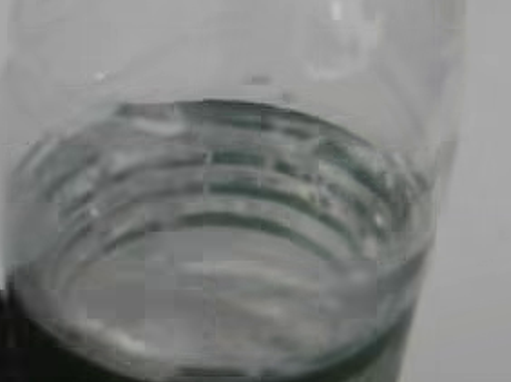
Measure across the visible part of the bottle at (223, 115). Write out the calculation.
True span ~ 15.4 cm
Opposite edges: (0, 115), (455, 115)
Apparent span = 455 - 0 = 455 px
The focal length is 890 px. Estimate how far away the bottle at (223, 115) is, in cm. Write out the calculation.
Depth = focal length * true span / apparent span = 890 * 15.4 / 455 = 30.1 cm
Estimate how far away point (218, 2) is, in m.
0.373
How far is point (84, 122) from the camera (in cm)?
27.7
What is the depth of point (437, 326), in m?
0.230
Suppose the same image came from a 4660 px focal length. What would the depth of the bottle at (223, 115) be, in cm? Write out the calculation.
Depth = focal length * true span / apparent span = 4660 * 15.4 / 455 = 157.7 cm
